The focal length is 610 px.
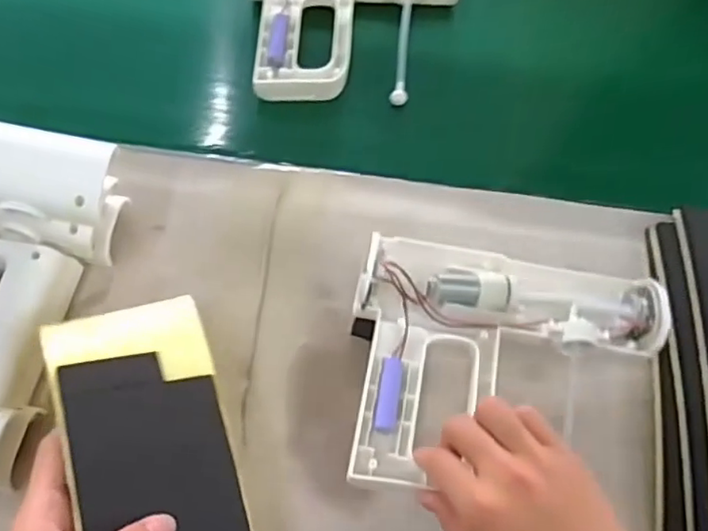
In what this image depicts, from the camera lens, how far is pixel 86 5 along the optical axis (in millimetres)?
1005

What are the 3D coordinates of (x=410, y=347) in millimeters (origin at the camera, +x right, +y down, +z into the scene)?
(37, 59, 436)

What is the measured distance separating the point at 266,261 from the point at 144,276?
3.96 inches

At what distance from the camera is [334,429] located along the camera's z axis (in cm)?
45.1

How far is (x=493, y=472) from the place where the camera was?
1.050ft

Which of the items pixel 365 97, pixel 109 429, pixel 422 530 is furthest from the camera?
pixel 365 97

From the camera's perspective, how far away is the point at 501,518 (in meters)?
0.297

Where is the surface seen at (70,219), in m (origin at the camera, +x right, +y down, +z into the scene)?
(-0.192, -0.030, 0.393)

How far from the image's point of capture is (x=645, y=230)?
0.547m

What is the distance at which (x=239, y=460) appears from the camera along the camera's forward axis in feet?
1.396

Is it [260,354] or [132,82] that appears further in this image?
[132,82]

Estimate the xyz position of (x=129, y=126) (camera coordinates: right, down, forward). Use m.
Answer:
(-0.423, -0.258, 1.116)

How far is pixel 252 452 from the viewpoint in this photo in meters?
0.432

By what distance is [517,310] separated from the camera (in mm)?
460

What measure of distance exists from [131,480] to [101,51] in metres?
0.888

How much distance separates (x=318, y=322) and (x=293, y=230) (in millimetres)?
84

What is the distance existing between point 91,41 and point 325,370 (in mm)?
847

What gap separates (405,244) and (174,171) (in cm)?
21.2

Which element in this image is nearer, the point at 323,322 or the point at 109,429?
the point at 109,429

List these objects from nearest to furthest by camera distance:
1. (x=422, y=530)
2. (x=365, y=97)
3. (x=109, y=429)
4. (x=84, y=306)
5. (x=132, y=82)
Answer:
(x=109, y=429) → (x=422, y=530) → (x=84, y=306) → (x=365, y=97) → (x=132, y=82)

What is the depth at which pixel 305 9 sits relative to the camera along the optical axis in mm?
610

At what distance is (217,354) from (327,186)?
0.180 m
